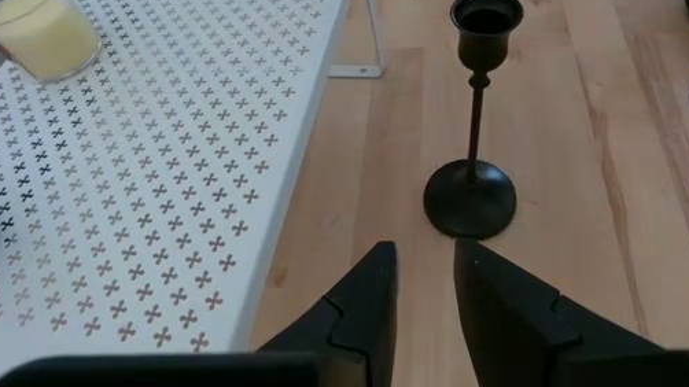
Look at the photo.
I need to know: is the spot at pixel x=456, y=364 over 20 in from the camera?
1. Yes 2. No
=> 2
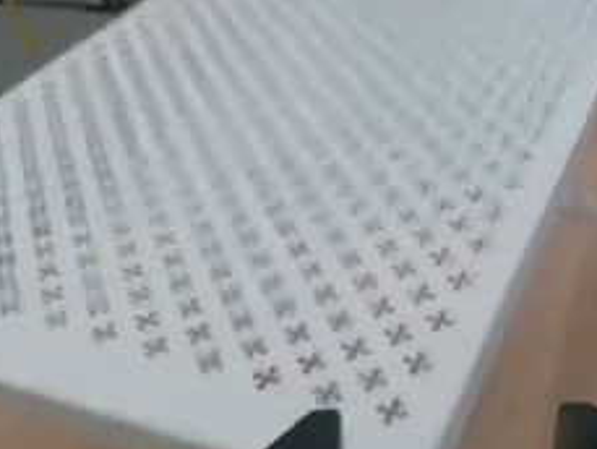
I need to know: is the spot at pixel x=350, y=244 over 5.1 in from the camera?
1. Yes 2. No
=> 1
